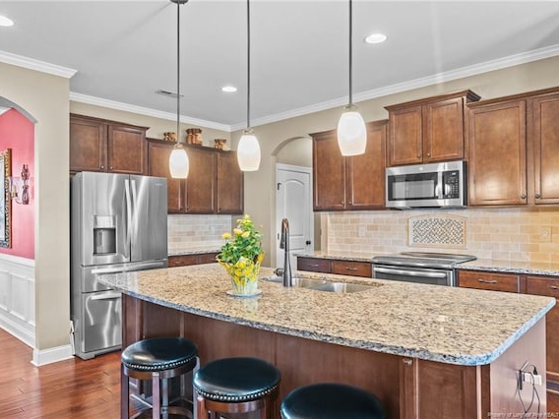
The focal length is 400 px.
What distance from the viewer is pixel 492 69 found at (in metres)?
3.70

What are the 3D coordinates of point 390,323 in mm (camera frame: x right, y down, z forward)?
(427, 438, 1547)

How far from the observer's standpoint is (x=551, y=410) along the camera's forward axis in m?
2.73

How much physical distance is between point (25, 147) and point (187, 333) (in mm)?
3038

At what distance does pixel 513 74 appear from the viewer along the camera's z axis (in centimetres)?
360

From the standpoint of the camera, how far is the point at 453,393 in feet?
4.29

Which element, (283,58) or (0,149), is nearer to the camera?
(283,58)

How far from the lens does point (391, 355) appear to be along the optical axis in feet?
5.62

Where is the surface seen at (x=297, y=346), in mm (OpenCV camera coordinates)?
(91, 687, 2006)

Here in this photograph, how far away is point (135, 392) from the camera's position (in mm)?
2968

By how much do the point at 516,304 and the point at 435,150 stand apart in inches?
86.1

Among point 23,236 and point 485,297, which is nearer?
point 485,297

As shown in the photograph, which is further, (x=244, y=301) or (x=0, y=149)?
(x=0, y=149)

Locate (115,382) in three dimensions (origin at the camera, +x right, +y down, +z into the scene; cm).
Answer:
(-134, 141, 327)

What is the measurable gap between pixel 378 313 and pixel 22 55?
3628 mm

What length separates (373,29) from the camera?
3021 millimetres

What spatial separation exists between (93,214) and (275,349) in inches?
104

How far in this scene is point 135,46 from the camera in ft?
10.9

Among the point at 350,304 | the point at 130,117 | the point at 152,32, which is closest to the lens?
the point at 350,304

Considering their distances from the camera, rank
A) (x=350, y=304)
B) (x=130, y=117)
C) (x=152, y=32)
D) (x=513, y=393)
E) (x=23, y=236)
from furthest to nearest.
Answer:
(x=130, y=117) → (x=23, y=236) → (x=152, y=32) → (x=350, y=304) → (x=513, y=393)

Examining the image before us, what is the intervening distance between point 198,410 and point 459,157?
307cm

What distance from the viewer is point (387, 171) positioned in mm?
4124

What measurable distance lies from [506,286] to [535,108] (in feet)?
4.81
